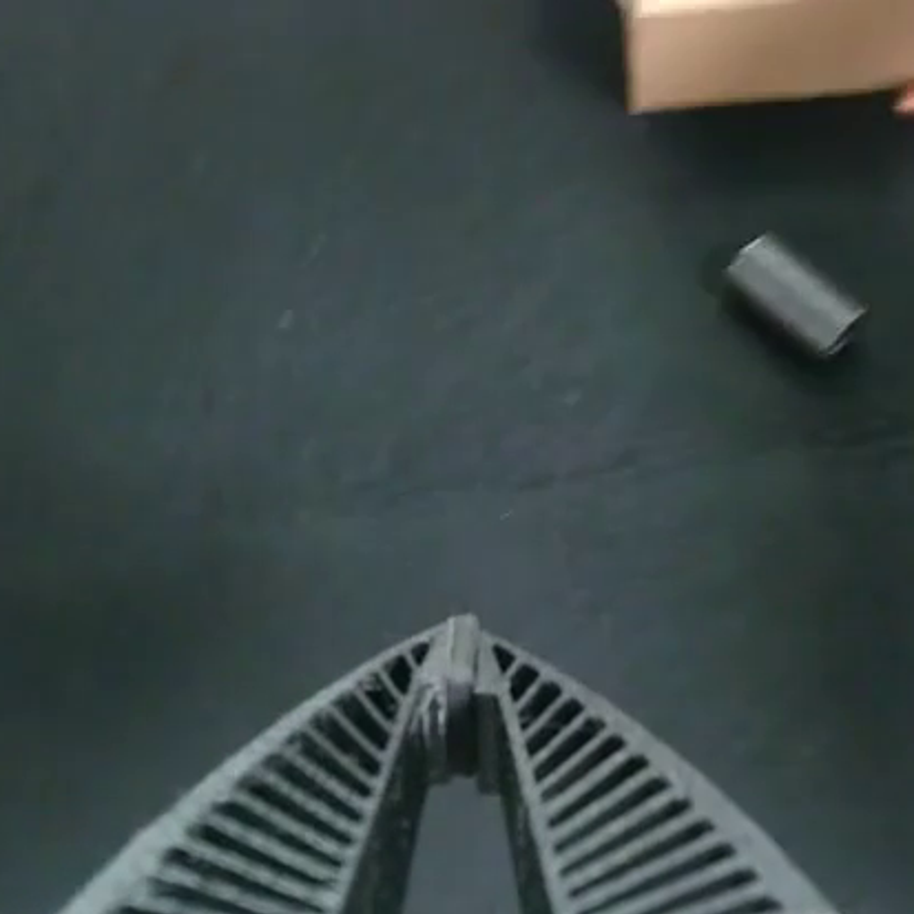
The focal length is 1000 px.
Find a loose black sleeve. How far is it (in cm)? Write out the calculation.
Location: (797, 302)
Opposite edges: (738, 254), (849, 341)
Span in the image = sqrt((849 - 738)**2 + (341 - 254)**2) = 141 px
Actual span ~ 3.7 cm
Distance = focal length * actual span / span in the image = 1000 * 3.7 / 141 = 26.2 cm
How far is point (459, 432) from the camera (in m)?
0.270
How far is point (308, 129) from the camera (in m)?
0.304
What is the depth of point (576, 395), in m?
0.270
